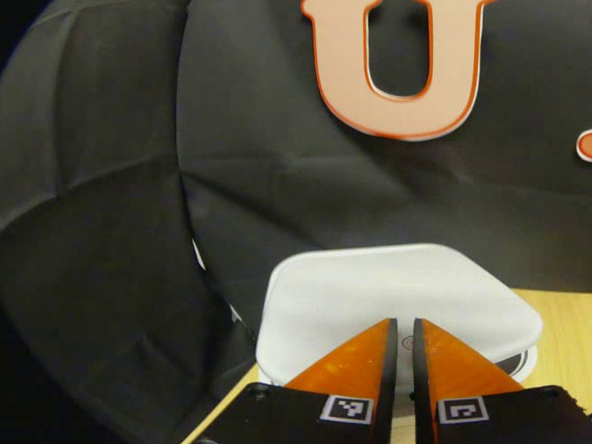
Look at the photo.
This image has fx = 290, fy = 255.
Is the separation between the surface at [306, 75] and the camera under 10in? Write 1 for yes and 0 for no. 0
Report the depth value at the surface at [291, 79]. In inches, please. 18.9
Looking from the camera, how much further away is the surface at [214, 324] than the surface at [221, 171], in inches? 6.6
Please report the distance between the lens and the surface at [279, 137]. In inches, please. 21.7
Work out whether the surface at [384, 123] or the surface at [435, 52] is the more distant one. surface at [384, 123]
